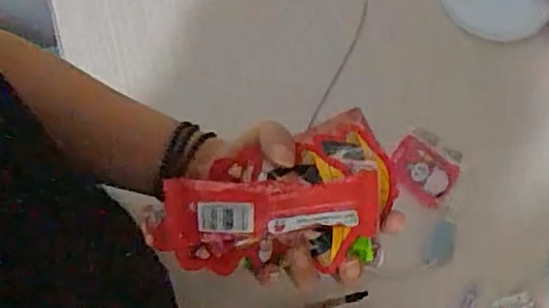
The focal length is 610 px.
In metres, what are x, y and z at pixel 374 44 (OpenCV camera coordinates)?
(0.135, -0.145, 0.816)

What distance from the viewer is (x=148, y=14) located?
78.5cm

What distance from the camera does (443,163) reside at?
2.081 ft

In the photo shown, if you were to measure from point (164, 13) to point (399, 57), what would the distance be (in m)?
0.301

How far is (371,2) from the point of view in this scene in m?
0.785

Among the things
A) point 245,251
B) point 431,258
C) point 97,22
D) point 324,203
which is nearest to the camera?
point 324,203

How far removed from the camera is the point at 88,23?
0.788 meters

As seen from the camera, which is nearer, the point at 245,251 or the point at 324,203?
the point at 324,203

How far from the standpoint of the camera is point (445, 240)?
0.609 meters

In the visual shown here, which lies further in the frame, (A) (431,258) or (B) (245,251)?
(A) (431,258)

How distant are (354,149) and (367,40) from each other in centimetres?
45.8

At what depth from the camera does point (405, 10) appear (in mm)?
778

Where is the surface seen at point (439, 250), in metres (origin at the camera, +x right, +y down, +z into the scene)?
(0.171, 0.100, 0.610)

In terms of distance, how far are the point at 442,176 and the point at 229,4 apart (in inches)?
13.27

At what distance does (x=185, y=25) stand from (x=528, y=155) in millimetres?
437

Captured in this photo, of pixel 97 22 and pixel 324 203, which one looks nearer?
pixel 324 203

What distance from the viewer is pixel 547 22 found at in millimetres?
651

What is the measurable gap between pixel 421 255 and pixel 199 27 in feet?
1.267

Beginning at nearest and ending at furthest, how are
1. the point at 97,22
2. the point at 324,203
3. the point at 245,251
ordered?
1. the point at 324,203
2. the point at 245,251
3. the point at 97,22

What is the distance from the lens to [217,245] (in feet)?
1.247

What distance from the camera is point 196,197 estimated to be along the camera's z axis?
35.1cm

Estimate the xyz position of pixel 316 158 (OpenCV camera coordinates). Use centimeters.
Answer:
(2.6, 0.3, 37.6)
